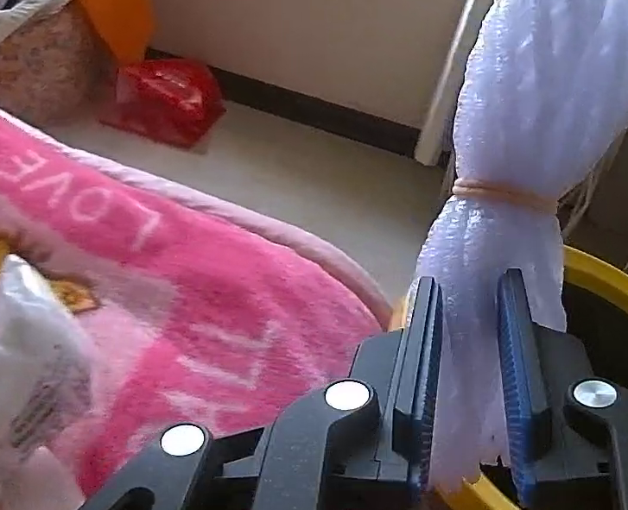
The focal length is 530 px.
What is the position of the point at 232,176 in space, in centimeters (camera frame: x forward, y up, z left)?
(135.1, 19.4, 21.2)

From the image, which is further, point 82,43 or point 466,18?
point 82,43

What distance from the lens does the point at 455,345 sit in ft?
0.40

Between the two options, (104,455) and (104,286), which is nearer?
(104,455)

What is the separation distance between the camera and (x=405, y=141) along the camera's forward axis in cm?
154.4

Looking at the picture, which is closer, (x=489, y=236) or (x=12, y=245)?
(x=489, y=236)

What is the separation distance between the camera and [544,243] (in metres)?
0.12

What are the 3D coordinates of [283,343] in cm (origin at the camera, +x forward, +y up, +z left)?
(32.2, -5.4, 2.0)

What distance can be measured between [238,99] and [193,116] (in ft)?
0.92

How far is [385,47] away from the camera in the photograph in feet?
4.58

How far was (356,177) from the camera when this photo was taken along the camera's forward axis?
144.9 cm

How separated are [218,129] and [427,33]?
0.66m

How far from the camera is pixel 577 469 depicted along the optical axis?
0.07m

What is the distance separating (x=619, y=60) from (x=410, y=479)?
0.10 meters

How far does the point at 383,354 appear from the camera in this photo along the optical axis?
0.10 m

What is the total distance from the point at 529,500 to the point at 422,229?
1258 mm

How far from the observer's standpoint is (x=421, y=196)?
1414 mm

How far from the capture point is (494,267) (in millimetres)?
122

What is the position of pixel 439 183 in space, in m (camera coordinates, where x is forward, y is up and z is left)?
(1.477, 0.204, -0.356)

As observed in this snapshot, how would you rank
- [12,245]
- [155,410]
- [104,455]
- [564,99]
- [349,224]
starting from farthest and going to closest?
[349,224], [12,245], [155,410], [104,455], [564,99]

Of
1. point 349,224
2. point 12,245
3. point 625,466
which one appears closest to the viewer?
point 625,466

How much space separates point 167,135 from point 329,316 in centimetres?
119.0

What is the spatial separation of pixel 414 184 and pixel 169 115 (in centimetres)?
71.2
